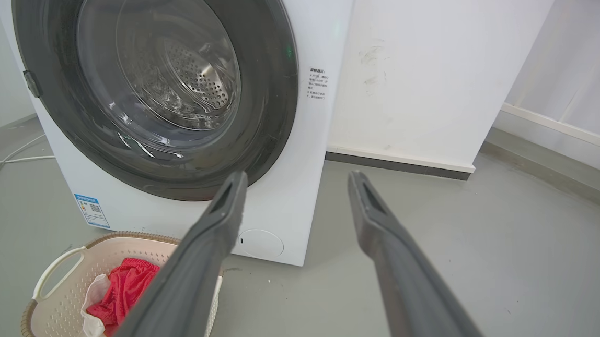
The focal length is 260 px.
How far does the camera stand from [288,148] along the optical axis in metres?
0.480

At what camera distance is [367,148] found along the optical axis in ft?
3.721

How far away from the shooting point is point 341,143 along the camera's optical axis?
1.134 metres

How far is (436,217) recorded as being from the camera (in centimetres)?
95.2

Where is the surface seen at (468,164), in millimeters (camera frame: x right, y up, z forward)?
(721, 20, 1123)

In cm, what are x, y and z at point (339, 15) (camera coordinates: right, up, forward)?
(5.4, 21.2, 35.2)

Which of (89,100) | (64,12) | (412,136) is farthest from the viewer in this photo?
(412,136)

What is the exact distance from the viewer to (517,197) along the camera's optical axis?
1.102m

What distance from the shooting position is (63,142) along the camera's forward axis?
21.26 inches

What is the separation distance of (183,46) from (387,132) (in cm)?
85.9

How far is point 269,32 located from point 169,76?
25.4cm

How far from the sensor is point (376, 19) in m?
0.864

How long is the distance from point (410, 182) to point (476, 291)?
0.492 meters

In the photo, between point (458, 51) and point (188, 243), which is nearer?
point (188, 243)

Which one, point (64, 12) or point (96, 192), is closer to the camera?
point (64, 12)

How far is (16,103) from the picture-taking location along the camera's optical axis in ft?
3.488

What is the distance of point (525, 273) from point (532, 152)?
88.0 centimetres

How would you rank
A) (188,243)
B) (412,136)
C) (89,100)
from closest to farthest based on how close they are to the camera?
(188,243)
(89,100)
(412,136)

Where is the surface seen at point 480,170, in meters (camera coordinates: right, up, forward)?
(0.869, -0.008, 1.260)

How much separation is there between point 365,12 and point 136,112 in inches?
30.32

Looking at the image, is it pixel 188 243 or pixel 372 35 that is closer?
pixel 188 243

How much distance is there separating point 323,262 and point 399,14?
0.832 meters

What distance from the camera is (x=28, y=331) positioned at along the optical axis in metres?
0.368
